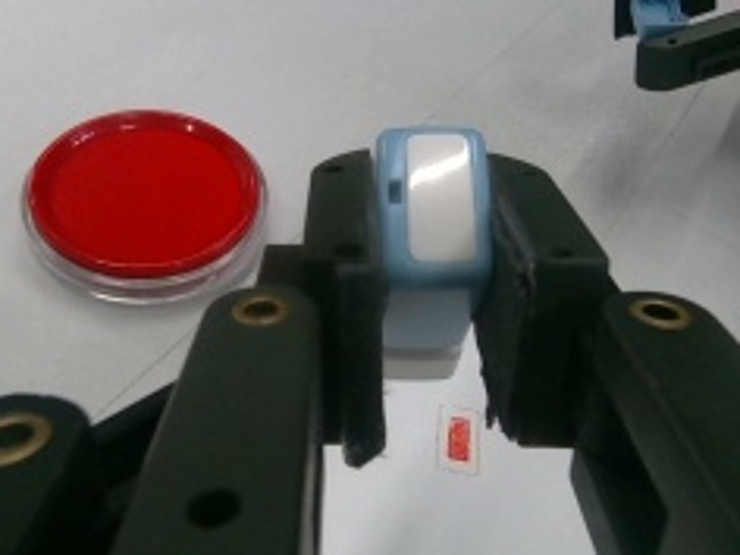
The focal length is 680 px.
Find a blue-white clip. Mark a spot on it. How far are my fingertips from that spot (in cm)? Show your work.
Where the fingertips would meet: pixel (406, 246), depth ≈ 10.8 cm
Blue-white clip: pixel (434, 189), depth ≈ 10.1 cm
Ahead = object depth - fingertip depth = 10.1 - 10.8 = -0.7 cm
Right of the fingertips ≈ 0.4 cm
Down from the fingertips ≈ -0.8 cm
Straight-line distance = sqrt(ahead^2 + right^2 + down^2) = sqrt((-0.7)^2 + 0.4^2 + (-0.8)^2) = 1.1 cm
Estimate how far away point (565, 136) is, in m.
0.316
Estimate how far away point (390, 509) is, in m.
0.193
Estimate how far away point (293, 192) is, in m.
0.261
